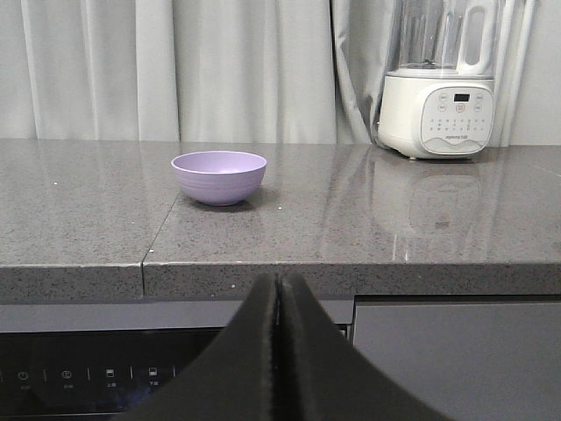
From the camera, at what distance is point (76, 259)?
17.80 inches

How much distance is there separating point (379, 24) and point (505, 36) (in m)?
0.288

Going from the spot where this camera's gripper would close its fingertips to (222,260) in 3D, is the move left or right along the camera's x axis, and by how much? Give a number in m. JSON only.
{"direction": "left", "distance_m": 0.061}

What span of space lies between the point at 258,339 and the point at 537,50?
1.199 m

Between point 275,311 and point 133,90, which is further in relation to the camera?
point 133,90

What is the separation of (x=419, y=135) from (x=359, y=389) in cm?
86.3

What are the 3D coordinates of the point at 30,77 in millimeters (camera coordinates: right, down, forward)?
(-563, -267, 992)

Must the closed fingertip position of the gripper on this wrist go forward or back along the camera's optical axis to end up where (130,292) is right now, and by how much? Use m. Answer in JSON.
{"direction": "forward", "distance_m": 0.333}

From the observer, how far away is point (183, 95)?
1.036m

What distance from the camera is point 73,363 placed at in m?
0.497

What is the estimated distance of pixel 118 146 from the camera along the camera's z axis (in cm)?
97.7

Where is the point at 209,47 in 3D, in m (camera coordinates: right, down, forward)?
(-0.166, -0.345, 1.019)

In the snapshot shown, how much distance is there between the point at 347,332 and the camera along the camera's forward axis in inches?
20.21

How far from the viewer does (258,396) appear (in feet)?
0.212

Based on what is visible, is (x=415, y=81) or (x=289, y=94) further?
(x=289, y=94)

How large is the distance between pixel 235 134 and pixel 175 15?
0.295 meters

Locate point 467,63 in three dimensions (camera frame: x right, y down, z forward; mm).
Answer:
(378, -270, 895)

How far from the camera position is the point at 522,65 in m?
1.040

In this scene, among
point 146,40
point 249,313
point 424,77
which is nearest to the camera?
point 249,313

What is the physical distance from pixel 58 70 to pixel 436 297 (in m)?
0.931

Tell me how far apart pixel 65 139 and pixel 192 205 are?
1.934 feet

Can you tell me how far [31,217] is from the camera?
0.558m

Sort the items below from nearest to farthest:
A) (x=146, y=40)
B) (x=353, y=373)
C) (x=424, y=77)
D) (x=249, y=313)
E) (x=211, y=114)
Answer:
(x=353, y=373) → (x=249, y=313) → (x=424, y=77) → (x=146, y=40) → (x=211, y=114)

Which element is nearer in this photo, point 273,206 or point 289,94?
point 273,206

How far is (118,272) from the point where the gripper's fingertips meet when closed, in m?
0.367

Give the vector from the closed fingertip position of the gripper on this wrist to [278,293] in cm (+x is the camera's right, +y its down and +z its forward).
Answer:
(-0.1, -0.7, -1.6)

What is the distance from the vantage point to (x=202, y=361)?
0.075m
